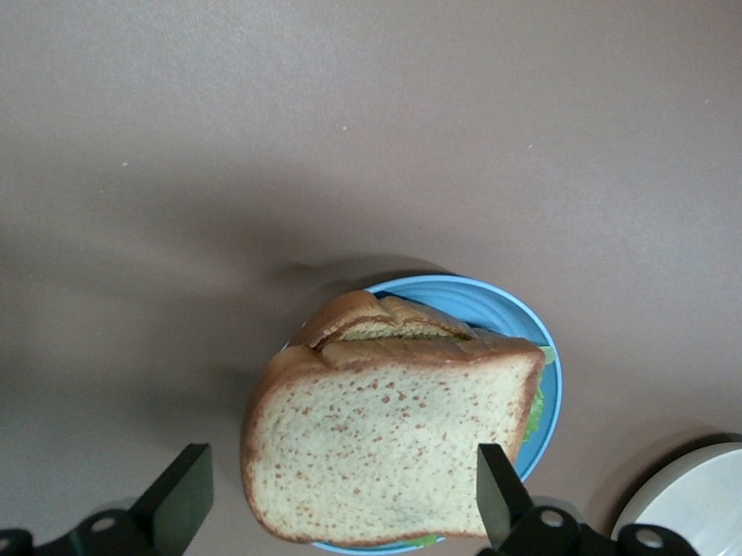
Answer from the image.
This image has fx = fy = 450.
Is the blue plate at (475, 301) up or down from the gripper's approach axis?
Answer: up
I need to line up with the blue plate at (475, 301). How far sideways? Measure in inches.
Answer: right by 2.7 in
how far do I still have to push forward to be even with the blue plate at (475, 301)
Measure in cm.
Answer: 10.4 cm
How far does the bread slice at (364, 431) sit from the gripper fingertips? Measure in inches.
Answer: 2.1 in
